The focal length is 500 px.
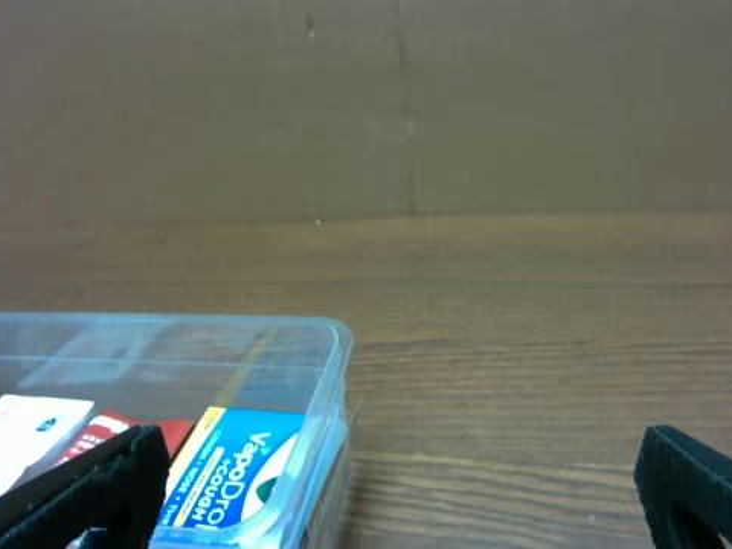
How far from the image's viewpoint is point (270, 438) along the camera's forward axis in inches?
11.37

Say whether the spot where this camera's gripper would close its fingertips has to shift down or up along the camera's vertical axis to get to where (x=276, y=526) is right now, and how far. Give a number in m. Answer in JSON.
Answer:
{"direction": "down", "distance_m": 0.060}

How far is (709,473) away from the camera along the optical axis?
69 mm

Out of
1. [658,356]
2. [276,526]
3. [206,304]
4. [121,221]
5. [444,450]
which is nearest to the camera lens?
[276,526]

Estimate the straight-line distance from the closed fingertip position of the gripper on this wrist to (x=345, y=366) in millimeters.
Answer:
154

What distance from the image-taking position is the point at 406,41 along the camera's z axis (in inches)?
21.16

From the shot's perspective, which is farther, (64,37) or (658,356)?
(64,37)

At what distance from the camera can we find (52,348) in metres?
0.337

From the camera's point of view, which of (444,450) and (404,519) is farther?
(444,450)

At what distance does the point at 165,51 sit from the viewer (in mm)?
597

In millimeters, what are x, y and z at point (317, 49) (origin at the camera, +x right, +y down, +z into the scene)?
(-54, -255, 561)

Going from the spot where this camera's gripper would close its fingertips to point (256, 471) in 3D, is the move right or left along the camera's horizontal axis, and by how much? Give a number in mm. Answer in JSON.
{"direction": "left", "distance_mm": 63}

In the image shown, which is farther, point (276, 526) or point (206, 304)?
point (206, 304)

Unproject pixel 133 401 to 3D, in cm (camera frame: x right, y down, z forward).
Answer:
(-15.9, 8.7, 34.8)

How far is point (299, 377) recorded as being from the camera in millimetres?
296

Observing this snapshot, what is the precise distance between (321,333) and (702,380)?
0.266 m

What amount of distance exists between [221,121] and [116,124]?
0.486 ft

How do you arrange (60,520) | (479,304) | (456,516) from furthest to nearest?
(479,304), (456,516), (60,520)

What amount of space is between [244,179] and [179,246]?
0.396 feet

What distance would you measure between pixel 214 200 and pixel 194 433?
446 mm

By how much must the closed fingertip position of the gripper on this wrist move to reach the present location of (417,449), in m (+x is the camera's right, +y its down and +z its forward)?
(0.028, 0.077, 0.220)

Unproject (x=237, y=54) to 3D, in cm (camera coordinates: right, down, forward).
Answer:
(-14.9, -25.7, 58.1)

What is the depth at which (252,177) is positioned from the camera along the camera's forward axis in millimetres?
658

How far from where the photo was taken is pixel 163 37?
58.9 centimetres

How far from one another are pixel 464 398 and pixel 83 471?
297mm

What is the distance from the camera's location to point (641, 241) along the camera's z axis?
505mm

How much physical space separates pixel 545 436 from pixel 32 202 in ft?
2.557
